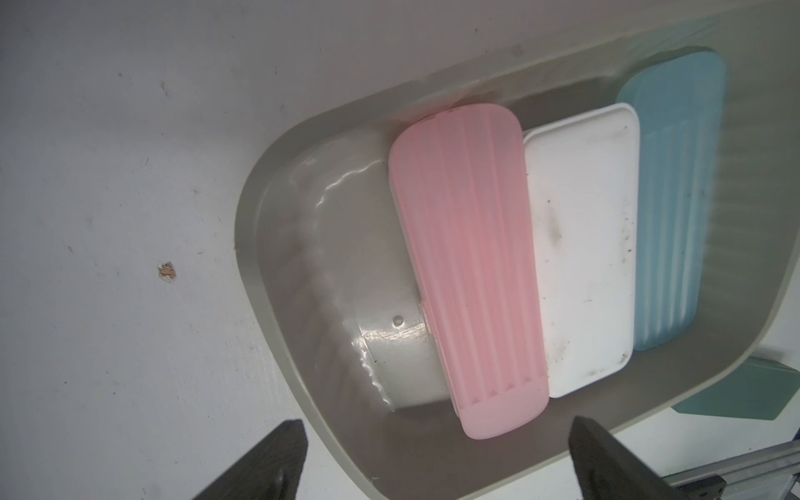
> would the pink case near column 456, row 158 be more than 0.036 m across
yes
> Next: the blue case near column 676, row 92 or the pink case near column 456, row 158, which is closer to the camera?
the pink case
> What size is the pink case near column 456, row 158 along its longest edge?
0.228 m
